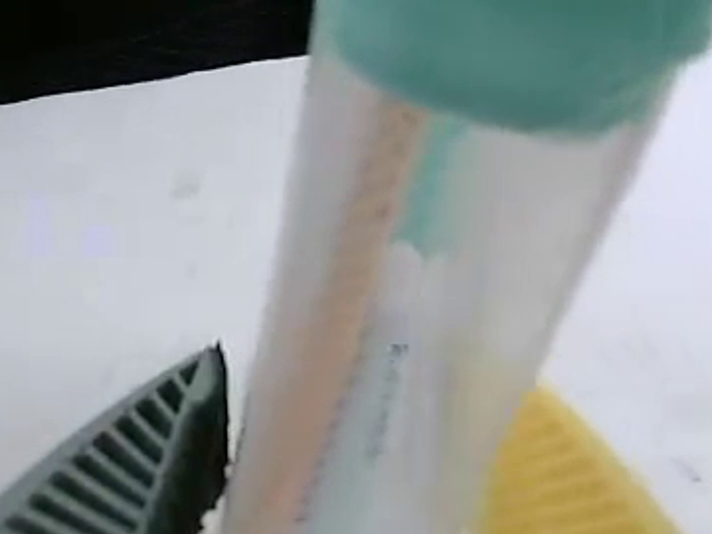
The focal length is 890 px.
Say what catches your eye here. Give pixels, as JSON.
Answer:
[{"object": "clear tube", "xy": [442, 222]}]

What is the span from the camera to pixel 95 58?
711 millimetres

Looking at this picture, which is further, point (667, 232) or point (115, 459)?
point (667, 232)

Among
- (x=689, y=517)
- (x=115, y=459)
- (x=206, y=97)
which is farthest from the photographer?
(x=206, y=97)

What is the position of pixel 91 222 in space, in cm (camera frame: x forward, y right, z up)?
(37.0, -11.2, 1.9)

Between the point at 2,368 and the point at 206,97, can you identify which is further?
the point at 206,97

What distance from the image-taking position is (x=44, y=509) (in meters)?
0.10

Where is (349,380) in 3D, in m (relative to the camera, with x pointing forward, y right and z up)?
(0.109, -0.001, -0.014)

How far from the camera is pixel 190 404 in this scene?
0.399 feet

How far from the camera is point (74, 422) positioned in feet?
0.95

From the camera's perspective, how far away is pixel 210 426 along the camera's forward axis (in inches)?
4.91

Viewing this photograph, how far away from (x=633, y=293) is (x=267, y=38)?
1.693ft

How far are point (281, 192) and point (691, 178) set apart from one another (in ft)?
0.63

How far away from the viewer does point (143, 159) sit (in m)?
0.41

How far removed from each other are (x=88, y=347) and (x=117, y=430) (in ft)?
0.71

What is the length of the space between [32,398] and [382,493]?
20.7 centimetres

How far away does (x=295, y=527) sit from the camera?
0.12 m

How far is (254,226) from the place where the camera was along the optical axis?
375 millimetres
